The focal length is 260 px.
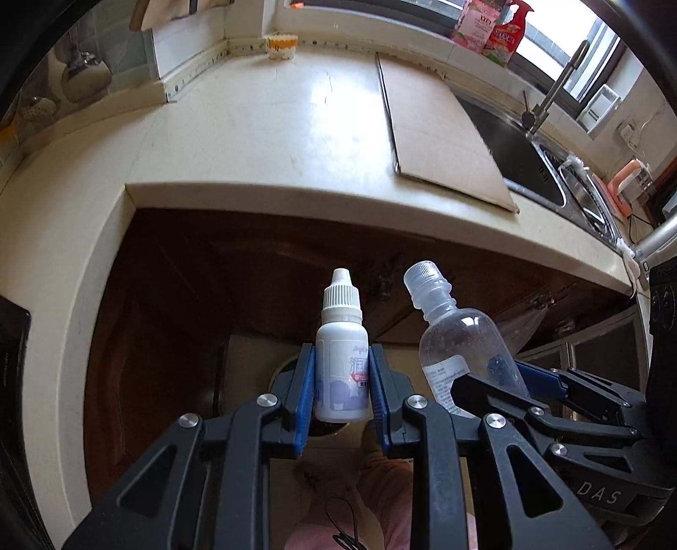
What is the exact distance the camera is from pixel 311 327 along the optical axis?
0.64 meters

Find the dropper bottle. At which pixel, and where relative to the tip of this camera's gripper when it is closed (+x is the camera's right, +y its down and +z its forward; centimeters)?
(342, 359), offset (0.3, -0.5, -2.9)

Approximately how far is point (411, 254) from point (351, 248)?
2.77 inches

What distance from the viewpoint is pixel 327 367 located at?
0.10 m

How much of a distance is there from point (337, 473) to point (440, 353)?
0.83 metres

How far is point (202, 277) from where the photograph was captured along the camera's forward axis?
411mm

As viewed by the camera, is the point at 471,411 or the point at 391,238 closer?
the point at 471,411

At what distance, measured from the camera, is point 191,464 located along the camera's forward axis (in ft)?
0.15

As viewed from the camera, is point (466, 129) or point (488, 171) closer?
point (488, 171)

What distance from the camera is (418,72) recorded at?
41.4 cm

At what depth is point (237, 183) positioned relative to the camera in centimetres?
20.4

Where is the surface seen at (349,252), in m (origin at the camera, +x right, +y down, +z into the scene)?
(0.016, -0.040, 0.305)

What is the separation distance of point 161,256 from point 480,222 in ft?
1.34

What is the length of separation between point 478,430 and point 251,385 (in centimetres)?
83.5

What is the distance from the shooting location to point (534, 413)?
0.226 feet

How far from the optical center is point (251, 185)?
0.21 metres

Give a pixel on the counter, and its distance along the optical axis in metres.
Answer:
(262, 126), 0.242 metres

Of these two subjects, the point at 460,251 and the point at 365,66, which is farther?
the point at 365,66

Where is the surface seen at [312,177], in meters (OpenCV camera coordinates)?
(-0.021, -0.097, 0.217)
